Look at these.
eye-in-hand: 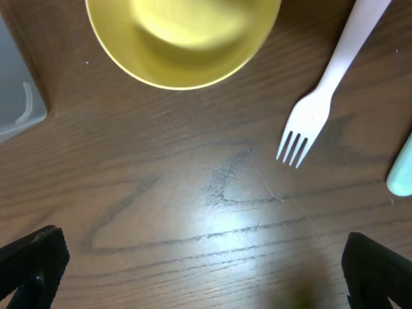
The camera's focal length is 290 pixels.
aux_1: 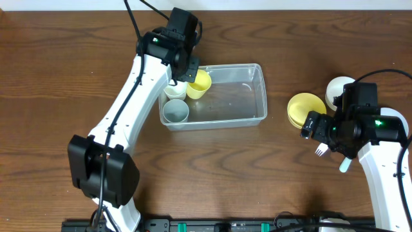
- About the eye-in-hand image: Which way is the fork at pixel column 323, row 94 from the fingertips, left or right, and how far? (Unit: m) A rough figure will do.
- Approximately 0.09 m right.
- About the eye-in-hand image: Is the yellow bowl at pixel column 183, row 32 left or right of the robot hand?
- I'd say left.
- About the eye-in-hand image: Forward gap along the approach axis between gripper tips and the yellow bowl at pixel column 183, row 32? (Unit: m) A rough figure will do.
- About 0.16 m.
